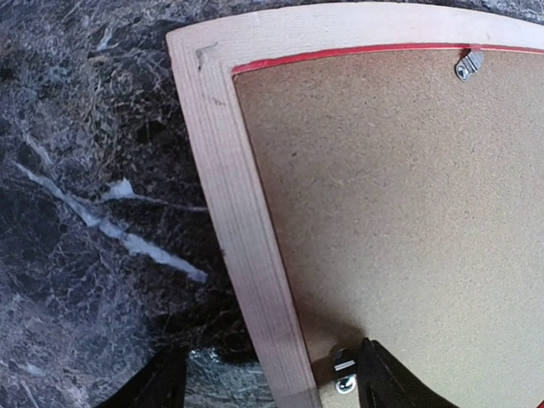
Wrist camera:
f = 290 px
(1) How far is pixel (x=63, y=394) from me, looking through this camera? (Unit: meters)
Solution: I'd estimate 0.09 m.
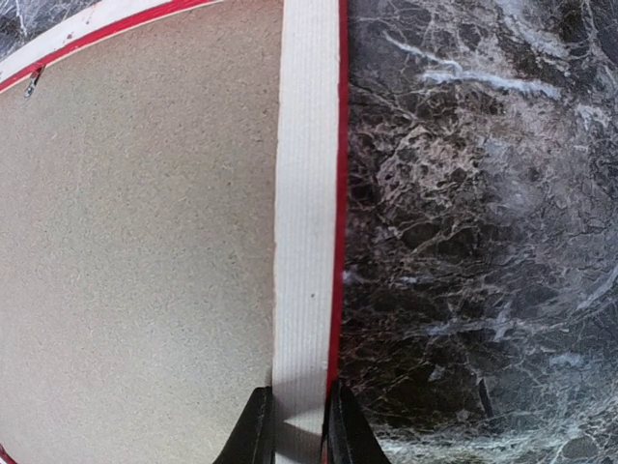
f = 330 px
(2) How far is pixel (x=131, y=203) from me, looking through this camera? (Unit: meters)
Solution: I'd estimate 0.11 m.
